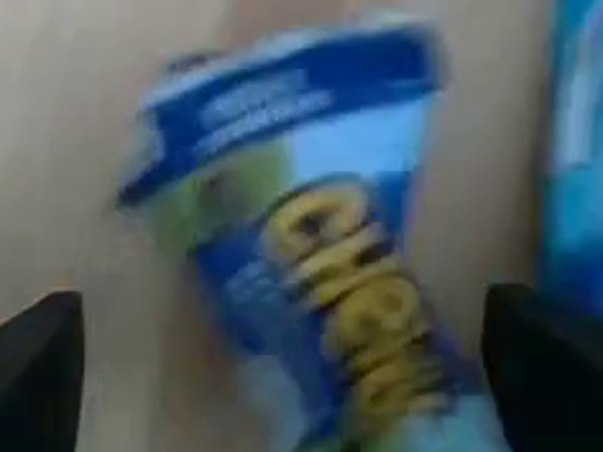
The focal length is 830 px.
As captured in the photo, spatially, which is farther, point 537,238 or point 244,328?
point 537,238

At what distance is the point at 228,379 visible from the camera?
4.85 inches

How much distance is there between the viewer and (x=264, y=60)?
3.81 inches

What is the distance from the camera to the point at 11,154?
113 mm

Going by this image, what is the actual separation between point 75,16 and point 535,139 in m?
0.07

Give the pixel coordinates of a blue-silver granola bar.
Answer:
(312,302)

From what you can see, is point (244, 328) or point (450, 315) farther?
point (450, 315)

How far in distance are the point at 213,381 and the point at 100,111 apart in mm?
43

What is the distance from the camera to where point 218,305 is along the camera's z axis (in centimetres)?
10.2

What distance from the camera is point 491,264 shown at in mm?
130

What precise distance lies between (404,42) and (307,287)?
0.103 feet

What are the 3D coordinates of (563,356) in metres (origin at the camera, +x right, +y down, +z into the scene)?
(0.027, 0.013, 0.091)

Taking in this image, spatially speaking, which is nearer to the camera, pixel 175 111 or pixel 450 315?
pixel 175 111

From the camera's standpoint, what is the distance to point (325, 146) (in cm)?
9.8

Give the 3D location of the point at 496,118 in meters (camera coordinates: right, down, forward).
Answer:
(0.029, -0.016, 0.127)

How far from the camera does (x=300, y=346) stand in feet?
0.33

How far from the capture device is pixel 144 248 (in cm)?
11.8
